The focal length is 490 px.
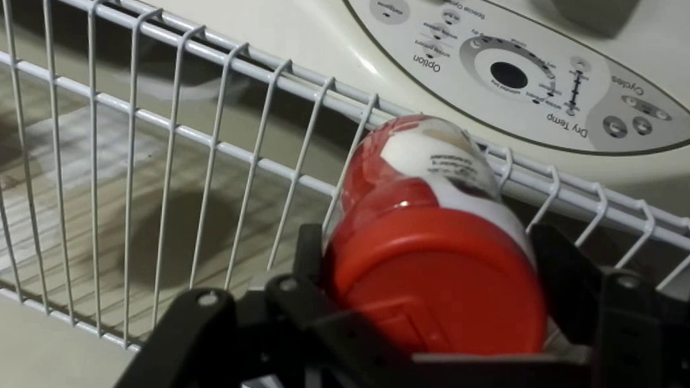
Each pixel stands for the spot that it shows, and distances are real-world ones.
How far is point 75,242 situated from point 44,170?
126mm

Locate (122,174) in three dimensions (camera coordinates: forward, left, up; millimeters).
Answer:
(612, 280, 24)

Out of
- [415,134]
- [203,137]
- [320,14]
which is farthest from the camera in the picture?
[320,14]

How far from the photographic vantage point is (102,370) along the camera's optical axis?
0.414 m

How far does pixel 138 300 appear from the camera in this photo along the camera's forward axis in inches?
18.91

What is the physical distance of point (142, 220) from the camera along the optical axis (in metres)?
0.563

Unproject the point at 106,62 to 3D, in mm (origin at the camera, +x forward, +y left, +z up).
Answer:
(772, 377, 208)

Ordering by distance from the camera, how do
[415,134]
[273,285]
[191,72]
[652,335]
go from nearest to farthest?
[652,335] < [273,285] < [415,134] < [191,72]

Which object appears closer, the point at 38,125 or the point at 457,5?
the point at 457,5

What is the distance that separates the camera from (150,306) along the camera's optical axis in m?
0.478

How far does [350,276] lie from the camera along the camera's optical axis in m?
0.132

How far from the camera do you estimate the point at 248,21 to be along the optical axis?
1.500 ft

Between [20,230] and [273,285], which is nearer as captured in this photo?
[273,285]

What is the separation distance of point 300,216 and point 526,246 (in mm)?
520

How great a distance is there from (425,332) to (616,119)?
0.374 metres

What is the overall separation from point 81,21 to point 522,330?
85.1cm

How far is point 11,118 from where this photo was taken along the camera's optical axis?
632 mm

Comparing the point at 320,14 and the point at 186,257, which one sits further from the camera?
the point at 186,257

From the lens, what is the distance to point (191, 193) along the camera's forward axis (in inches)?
24.44

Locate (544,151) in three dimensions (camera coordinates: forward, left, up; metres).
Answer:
(0.398, -0.161, 0.034)

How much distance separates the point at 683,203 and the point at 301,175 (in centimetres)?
35.3

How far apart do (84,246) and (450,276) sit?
49.1cm

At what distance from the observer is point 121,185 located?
59.8cm
